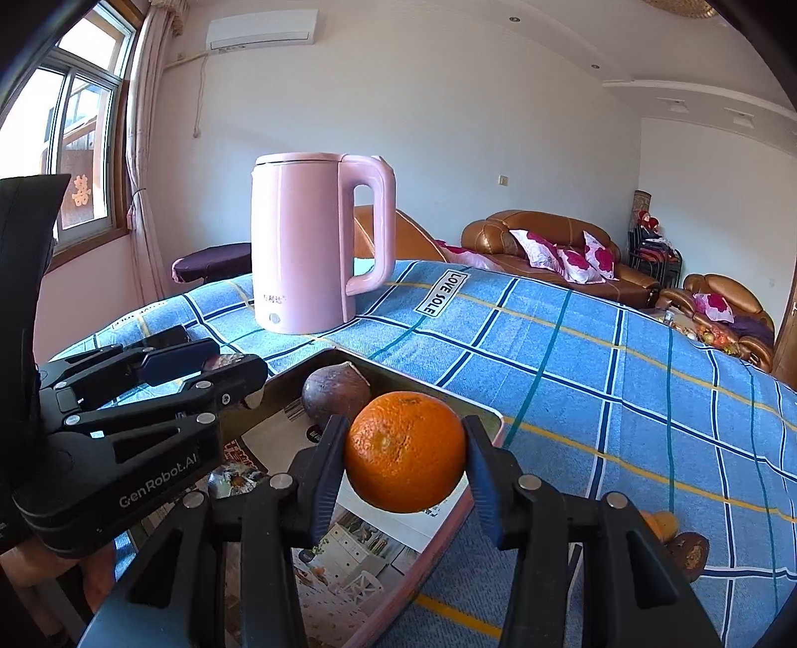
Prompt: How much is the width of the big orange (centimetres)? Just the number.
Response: 4.1

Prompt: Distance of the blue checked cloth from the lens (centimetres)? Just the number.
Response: 24.4

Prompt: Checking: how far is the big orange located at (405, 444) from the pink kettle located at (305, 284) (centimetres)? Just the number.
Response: 28.3

